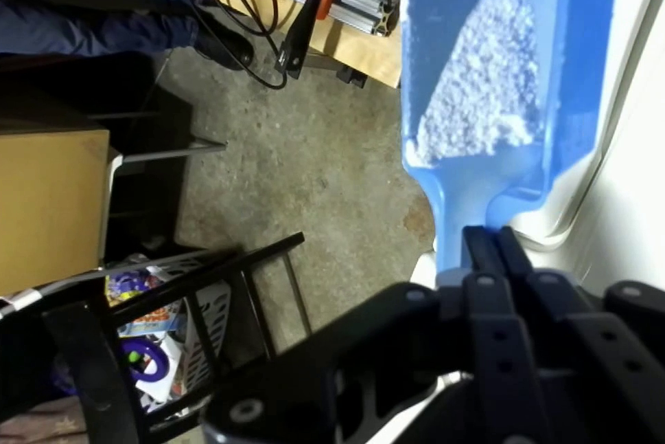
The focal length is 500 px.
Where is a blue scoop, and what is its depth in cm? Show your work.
Location: (505, 18)
Opposite edges: (402, 110), (598, 110)
Size in the image = 598 - 402 = 196 px
True size: about 6.5 cm
Depth = focal length * true size / size in the image = 500 * 6.5 / 196 = 16.6 cm
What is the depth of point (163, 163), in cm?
197.9
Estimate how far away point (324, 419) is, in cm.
8.6
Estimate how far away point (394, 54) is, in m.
0.543
